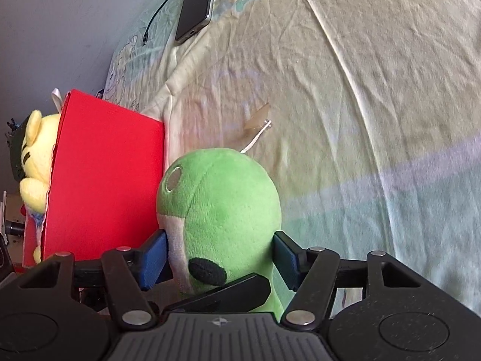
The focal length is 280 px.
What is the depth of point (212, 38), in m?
0.301
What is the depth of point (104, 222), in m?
0.244
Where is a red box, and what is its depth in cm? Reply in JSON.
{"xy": [107, 153], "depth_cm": 26.9}
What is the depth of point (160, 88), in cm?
37.4
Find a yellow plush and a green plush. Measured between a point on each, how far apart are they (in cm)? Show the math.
Yellow plush: pixel (39, 138), depth ≈ 22.6 cm
Green plush: pixel (218, 201), depth ≈ 12.3 cm
Offset in the image plane ≈ 17.9 cm
Depth offset = 22.6 − 12.3 = 10.3 cm
Total distance = √(offset in the image plane² + depth offset²) = √(17.9² + 10.3²) = 20.7 cm
